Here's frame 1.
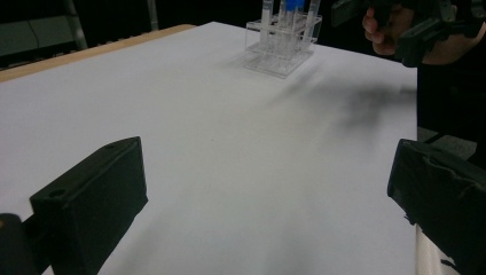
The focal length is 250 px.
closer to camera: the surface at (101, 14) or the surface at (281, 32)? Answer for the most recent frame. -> the surface at (281, 32)
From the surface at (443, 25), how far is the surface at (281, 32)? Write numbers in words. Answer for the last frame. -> eight inches
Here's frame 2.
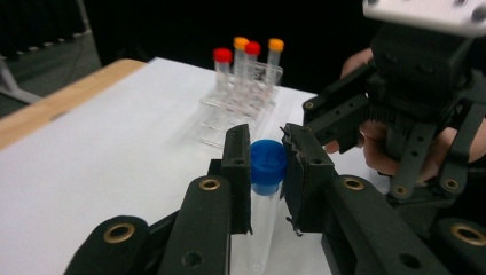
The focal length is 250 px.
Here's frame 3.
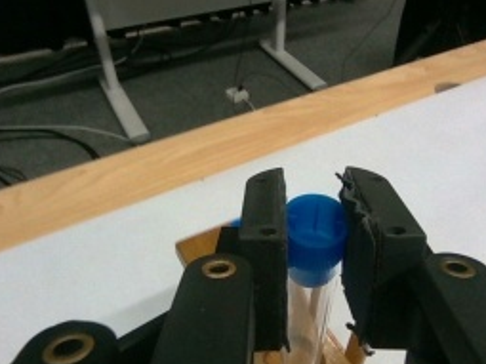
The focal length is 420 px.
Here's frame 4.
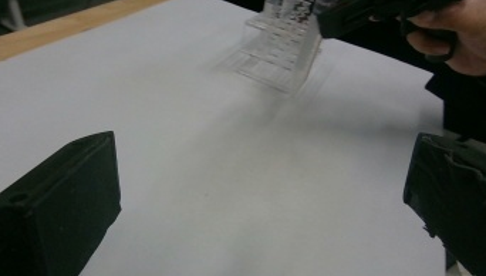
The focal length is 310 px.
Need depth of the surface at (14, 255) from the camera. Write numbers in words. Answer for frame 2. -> nine inches
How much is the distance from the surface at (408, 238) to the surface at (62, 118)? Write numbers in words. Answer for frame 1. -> fourteen inches
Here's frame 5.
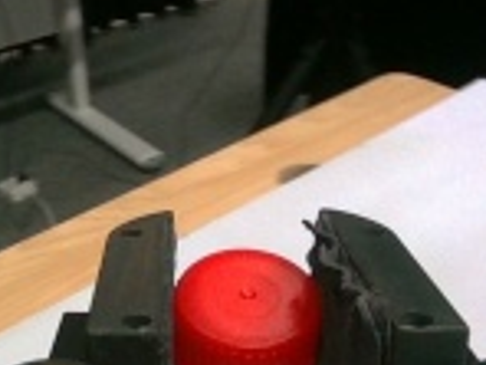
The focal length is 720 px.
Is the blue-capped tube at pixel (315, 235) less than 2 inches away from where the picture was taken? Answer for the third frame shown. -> no
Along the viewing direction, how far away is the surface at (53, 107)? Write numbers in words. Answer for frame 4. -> twelve inches
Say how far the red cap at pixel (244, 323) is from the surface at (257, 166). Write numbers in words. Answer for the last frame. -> twenty-one inches
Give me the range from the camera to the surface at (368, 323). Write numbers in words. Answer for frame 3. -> three inches
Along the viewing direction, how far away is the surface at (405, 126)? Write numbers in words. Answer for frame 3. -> sixteen inches
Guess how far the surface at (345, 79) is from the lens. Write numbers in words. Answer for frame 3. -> sixty-nine inches
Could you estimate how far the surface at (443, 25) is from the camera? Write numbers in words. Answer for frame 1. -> nine inches
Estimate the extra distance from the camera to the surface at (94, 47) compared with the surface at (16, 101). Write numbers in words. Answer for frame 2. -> twenty-six inches
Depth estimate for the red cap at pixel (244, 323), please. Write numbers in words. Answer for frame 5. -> three inches
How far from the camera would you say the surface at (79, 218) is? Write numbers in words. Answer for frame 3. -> fourteen inches
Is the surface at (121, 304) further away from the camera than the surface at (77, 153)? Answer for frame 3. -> no
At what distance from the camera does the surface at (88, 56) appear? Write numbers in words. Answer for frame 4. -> fifteen inches
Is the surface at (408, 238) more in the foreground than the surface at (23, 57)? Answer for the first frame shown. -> yes
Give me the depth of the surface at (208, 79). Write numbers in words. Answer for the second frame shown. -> twenty-one inches
